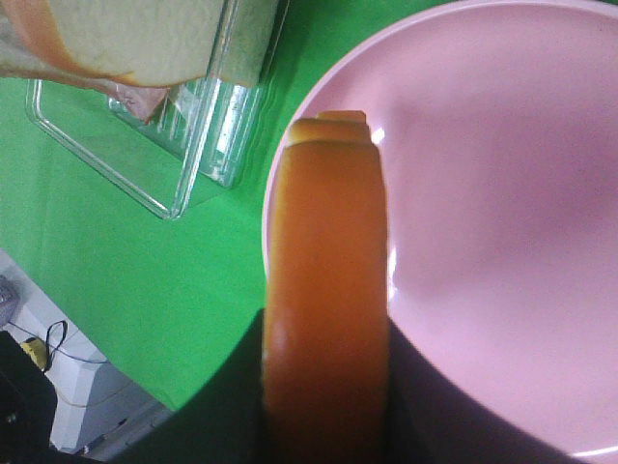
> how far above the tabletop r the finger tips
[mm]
122
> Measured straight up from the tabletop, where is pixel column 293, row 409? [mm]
160
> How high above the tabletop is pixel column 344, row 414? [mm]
156
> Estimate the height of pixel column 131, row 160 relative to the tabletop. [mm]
30
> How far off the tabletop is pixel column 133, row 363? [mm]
0
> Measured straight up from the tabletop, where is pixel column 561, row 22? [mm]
24
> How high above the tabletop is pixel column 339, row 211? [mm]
146
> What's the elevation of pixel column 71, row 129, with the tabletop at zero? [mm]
40
